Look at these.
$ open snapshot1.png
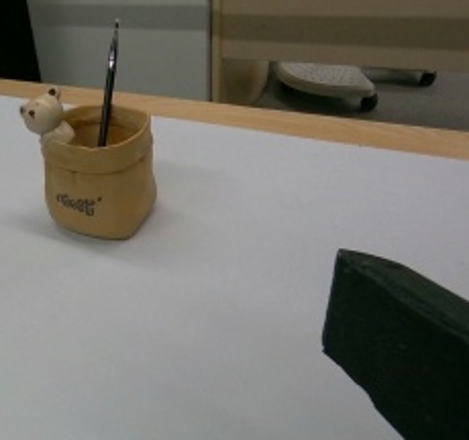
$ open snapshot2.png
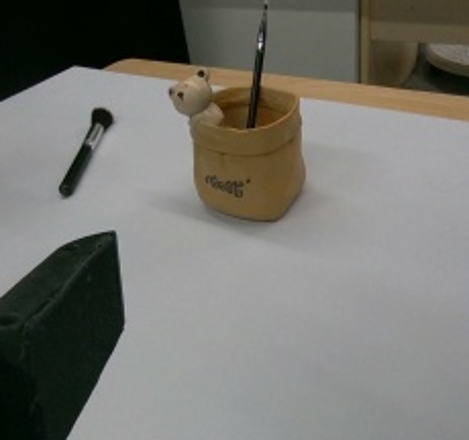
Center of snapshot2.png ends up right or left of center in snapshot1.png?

Left.

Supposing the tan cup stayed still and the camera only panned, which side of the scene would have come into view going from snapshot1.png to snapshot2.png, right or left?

Left.

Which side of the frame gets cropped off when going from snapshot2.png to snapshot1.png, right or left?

Left.

